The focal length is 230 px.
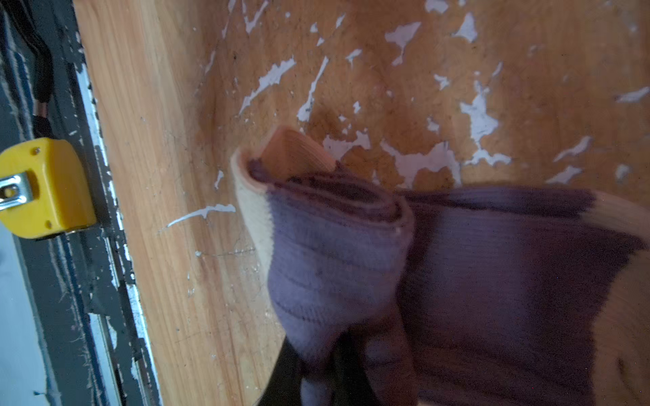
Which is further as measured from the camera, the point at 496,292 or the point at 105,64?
the point at 105,64

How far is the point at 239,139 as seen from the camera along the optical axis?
0.398ft

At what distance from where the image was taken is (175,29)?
126mm

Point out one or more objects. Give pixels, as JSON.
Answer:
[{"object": "purple sock", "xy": [334, 263]}]

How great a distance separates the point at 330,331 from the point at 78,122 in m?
0.212

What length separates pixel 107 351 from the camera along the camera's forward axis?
17.3cm

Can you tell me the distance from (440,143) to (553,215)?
45mm

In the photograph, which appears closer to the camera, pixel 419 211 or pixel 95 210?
pixel 419 211

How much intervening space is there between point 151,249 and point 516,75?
0.206m

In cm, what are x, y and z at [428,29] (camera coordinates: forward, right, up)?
(9.2, 4.5, 6.4)

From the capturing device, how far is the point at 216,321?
0.450 feet

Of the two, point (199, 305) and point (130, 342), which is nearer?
point (199, 305)

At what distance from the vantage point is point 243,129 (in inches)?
4.73

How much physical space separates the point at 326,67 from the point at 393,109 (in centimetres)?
3.6

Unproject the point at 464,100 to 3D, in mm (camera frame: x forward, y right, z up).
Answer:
(91, 59, 36)

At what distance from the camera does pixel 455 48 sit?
90 millimetres

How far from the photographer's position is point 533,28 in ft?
0.273

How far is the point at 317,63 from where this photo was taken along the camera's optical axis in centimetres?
10.6
